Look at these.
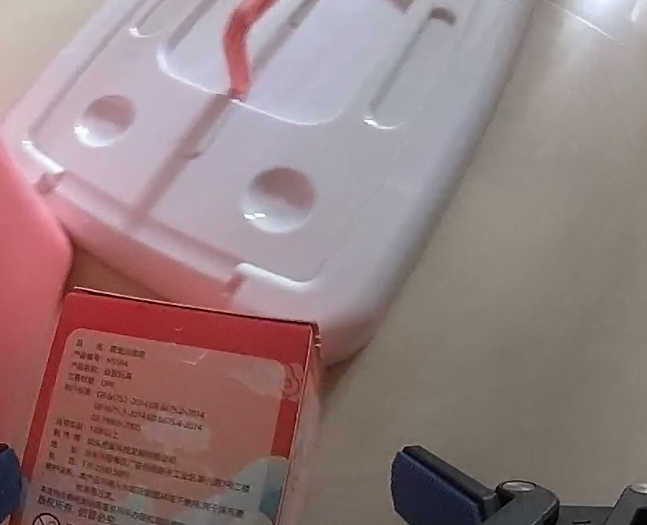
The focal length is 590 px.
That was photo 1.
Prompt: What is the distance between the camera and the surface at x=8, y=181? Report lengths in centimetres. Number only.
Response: 18.4

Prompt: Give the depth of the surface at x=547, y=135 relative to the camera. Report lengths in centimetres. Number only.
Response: 25.1

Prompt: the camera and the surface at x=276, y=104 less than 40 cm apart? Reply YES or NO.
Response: YES.

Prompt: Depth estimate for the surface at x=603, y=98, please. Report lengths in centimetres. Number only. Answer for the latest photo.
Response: 26.0

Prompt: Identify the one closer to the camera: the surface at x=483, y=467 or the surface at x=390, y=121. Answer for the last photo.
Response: surface at x=483, y=467

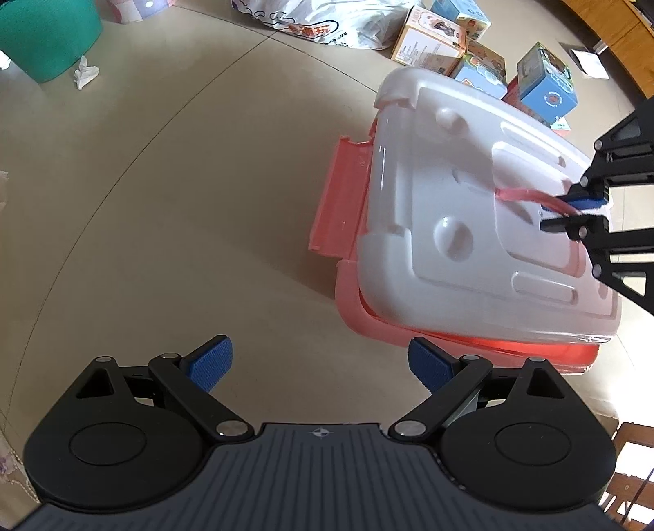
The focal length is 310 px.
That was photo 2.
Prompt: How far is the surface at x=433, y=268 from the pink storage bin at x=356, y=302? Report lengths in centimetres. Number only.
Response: 5.4

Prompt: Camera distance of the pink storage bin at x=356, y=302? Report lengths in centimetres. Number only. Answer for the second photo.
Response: 18.2

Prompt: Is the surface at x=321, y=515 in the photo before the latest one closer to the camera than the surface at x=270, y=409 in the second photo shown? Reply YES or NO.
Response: YES.

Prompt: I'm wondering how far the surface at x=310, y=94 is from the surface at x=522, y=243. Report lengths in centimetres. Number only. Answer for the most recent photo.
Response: 32.2

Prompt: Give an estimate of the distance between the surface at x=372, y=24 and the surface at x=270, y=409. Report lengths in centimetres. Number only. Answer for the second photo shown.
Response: 54.4

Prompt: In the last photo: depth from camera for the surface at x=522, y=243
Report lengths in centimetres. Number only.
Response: 20.2

